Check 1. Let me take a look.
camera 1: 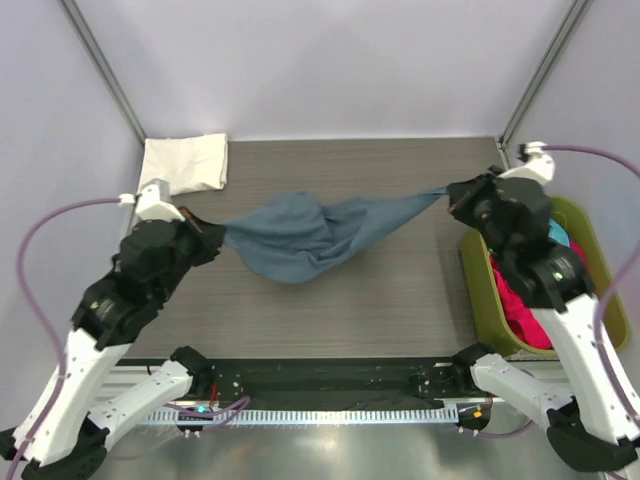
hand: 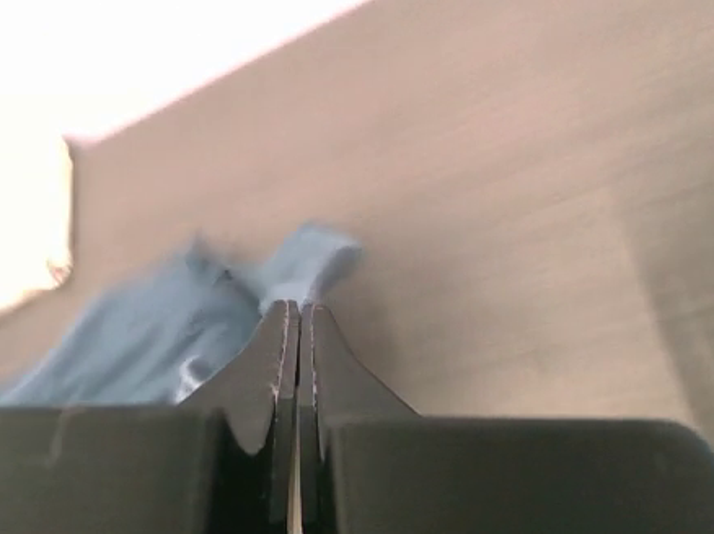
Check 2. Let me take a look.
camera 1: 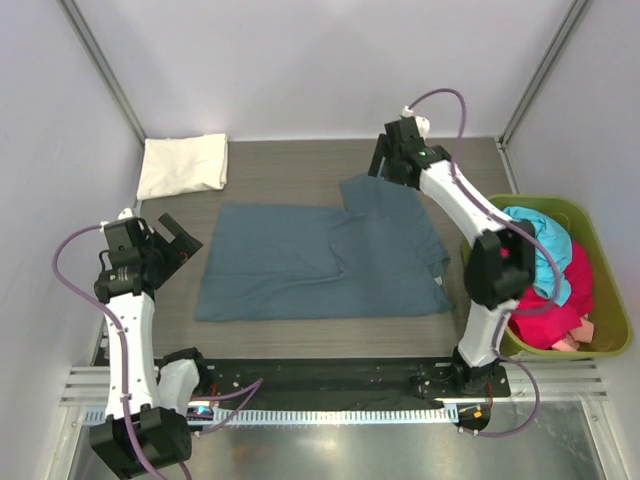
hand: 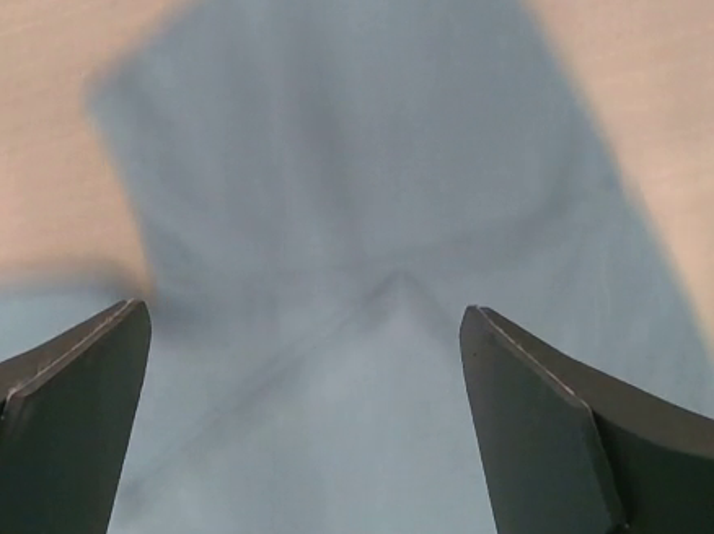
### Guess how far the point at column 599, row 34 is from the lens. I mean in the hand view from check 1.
55.2 centimeters.

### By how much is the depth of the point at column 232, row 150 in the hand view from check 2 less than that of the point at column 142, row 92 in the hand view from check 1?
49.0 centimeters.

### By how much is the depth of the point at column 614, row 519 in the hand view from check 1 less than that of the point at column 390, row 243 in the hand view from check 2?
26.8 centimeters.

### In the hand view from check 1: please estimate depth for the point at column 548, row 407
47.7 centimeters.

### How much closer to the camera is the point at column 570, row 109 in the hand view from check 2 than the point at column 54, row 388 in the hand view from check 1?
38.0 centimeters.

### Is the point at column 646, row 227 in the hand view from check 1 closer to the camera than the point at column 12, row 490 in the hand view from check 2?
No.

